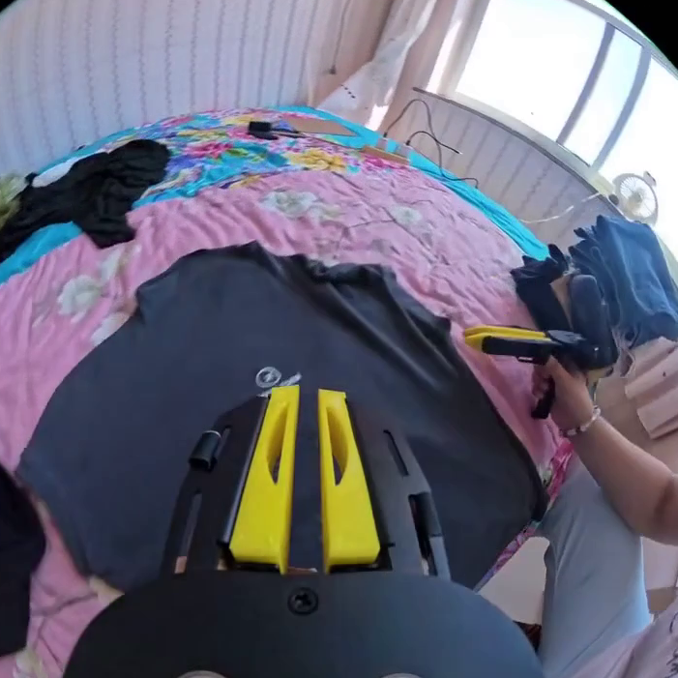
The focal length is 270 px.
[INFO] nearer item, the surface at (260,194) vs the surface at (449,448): surface at (449,448)
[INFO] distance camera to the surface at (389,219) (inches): 23.0
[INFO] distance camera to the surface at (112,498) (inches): 6.8
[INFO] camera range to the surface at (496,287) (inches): 20.9
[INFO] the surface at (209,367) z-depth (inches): 11.3
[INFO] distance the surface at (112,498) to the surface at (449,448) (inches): 14.5
